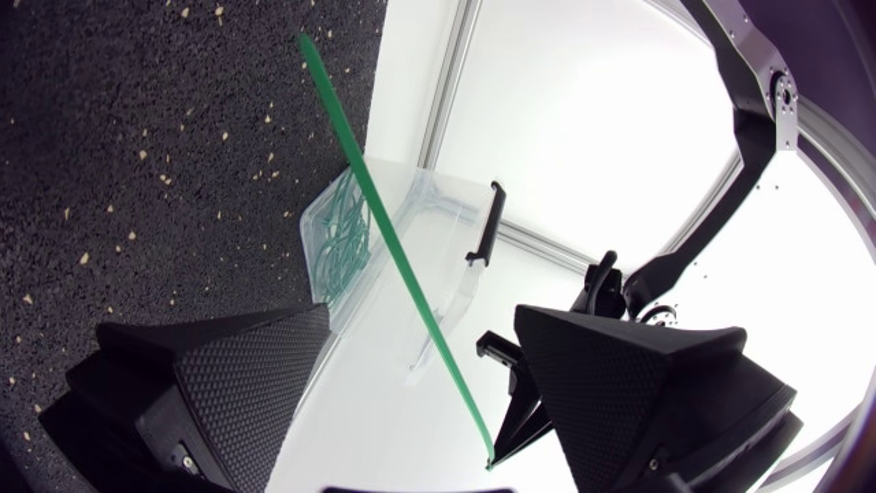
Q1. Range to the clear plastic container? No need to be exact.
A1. 0.30 m

